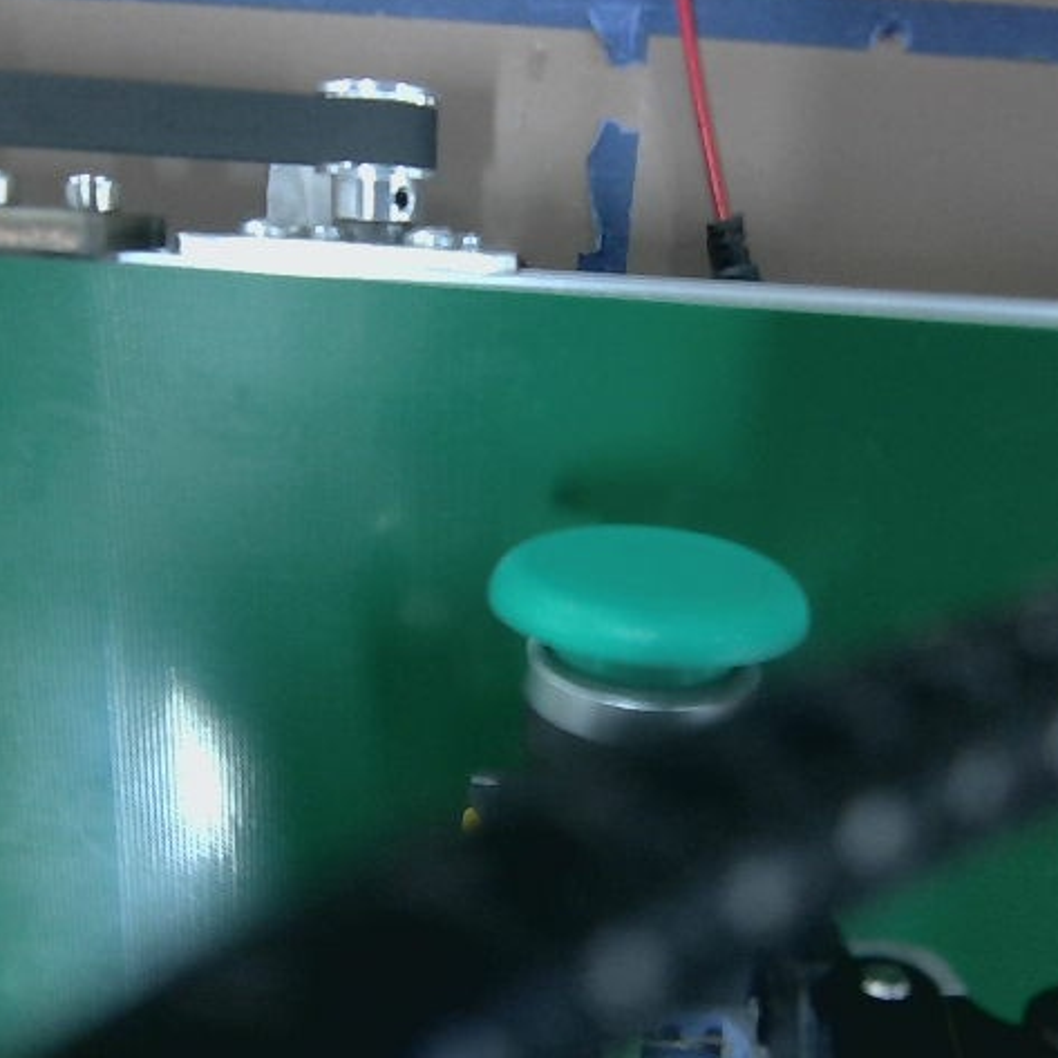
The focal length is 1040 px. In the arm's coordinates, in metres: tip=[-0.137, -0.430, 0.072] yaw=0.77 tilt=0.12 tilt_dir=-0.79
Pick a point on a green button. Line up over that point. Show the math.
Green button: pixel (640, 605)
Spot straight below the gripper: (601, 868)
Gap right in the picture ≈ 0.003 m
Gap up in the picture ≈ 0.053 m
Picture right, in the arm's axes = (cos(yaw), sin(yaw)) = (cos(0.77), sin(0.77)) = (0.718, 0.696)
Picture up, in the arm's axes = (-sin(yaw), cos(yaw)) = (-0.696, 0.718)
Move = gap right * picture right + gap up * picture up = 0.003 * (0.718, 0.696) + 0.053 * (-0.696, 0.718) = (-0.035, 0.040) m
New position = tip + move = (-0.137, -0.430) + (-0.035, 0.040) = (-0.172, -0.390) m
Distance to move = sqrt((-0.035)^2 + 0.040^2) = 0.053 m
Already lined up (within 0.02 m)? 0.053 >= 0.02, so no
